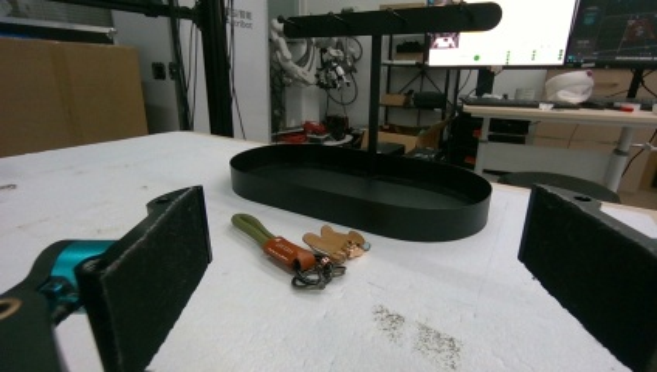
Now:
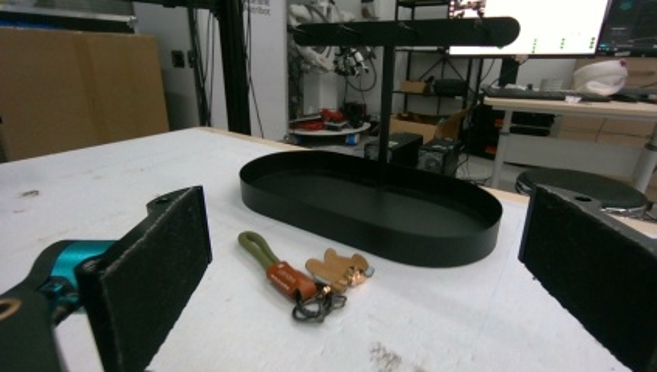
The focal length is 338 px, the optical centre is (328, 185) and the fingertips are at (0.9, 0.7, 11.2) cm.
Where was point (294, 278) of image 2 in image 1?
[292, 250]
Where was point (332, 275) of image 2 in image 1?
[330, 247]
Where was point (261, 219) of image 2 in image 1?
[253, 205]
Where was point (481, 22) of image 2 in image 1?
[465, 8]
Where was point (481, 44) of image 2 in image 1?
[465, 29]
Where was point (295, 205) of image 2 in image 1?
[288, 188]
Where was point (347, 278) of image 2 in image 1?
[345, 250]
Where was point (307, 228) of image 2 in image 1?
[301, 211]
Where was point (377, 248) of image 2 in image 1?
[372, 226]
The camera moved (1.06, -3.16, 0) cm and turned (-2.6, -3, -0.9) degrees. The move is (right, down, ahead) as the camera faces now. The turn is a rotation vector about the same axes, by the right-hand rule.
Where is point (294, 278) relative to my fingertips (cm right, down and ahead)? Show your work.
In image 1: (292, 250)
Lens distortion: small
With the camera's turn undone = (292, 250) rotated by (2.6, 3, 0.9) degrees = (309, 234)
Shift in y = 234 - 278 = -44 px
Pixels from centre = 234 - 185 = 49 px
Depth = (focal length · move down - pixels from centre · move ahead) / shift = (338 · (-3.16) - 49 · 0) / (-44) = (-1068.08 - 0) / (-44) = -1068.08 / (-44) = 24.3 cm
Right of the camera = (x - centre x) · depth / focal length = (294 - 328) · 24.3 / 338 = -2.4 cm
Down from the camera = (y - centre y) · depth / focal length = (278 - 185) · 24.3 / 338 = 6.7 cm
From the fingertips = (right, down, depth) - fingertips = (-2.4, 6.7, 24.3) - (0.9, 0.7, 11.2) = (-3.3, 6.0, 13.1) cm
Between the fingers? no
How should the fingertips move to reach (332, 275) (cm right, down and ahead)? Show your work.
In image 1: (330, 247)
Lens distortion: small
With the camera's turn undone = (330, 247) rotated by (2.6, 3, 0.9) degrees = (347, 232)
Shift in y = 232 - 275 = -43 px
Pixels from centre = 232 - 185 = 47 px
Depth = (focal length · move down - pixels from centre · move ahead) / shift = (338 · (-3.16) - 47 · 0) / (-43) = (-1068.08 - 0) / (-43) = -1068.08 / (-43) = 24.8 cm
Right of the camera = (x - centre x) · depth / focal length = (332 - 328) · 24.8 / 338 = 0.3 cm
Down from the camera = (y - centre y) · depth / focal length = (275 - 185) · 24.8 / 338 = 6.6 cm
From the fingertips = (right, down, depth) - fingertips = (0.3, 6.6, 24.8) - (0.9, 0.7, 11.2) = (-0.6, 5.9, 13.6) cm
Between the fingers? no
